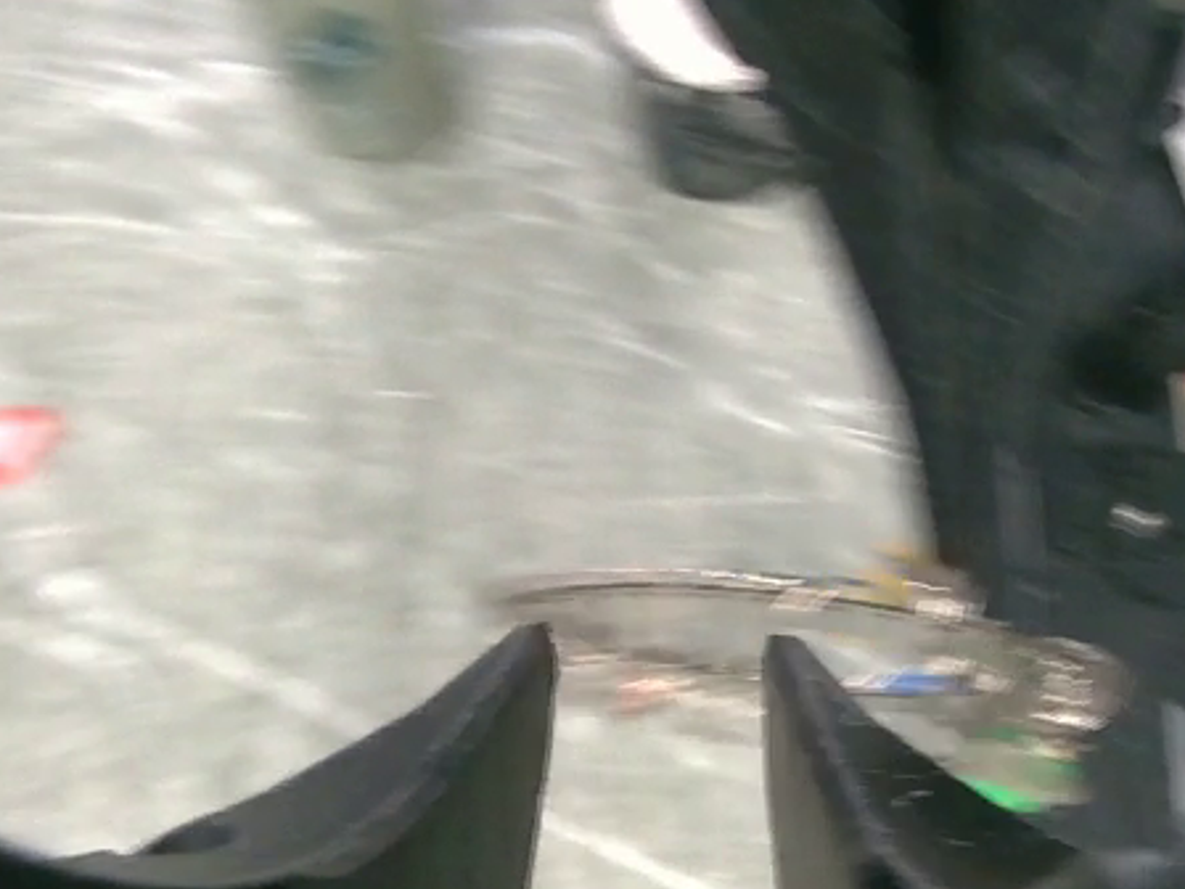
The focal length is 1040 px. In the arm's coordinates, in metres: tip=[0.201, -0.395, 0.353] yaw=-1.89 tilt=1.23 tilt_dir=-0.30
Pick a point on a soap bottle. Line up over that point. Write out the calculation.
Soap bottle: pixel (350, 30)
Spot straight below the gripper: (736, 825)
Gap right in the image ≈ -0.174 m
Gap up in the image ≈ 0.346 m
Image right, in the arm's axes = (cos(yaw), sin(yaw)) = (cos(-1.89), sin(-1.89)) = (-0.314, -0.949)
Image up, in the arm's axes = (-sin(yaw), cos(yaw)) = (0.949, -0.314)
Move = gap right * image right + gap up * image up = -0.174 * (-0.314, -0.949) + 0.346 * (0.949, -0.314) = (0.383, 0.056) m
Goal = tip + move = (0.201, -0.395) + (0.383, 0.056) = (0.584, -0.339) m
Distance to move = sqrt(0.383^2 + 0.056^2) = 0.387 m
Lined up before moving (within 0.02 m)? 0.387 >= 0.02, so no
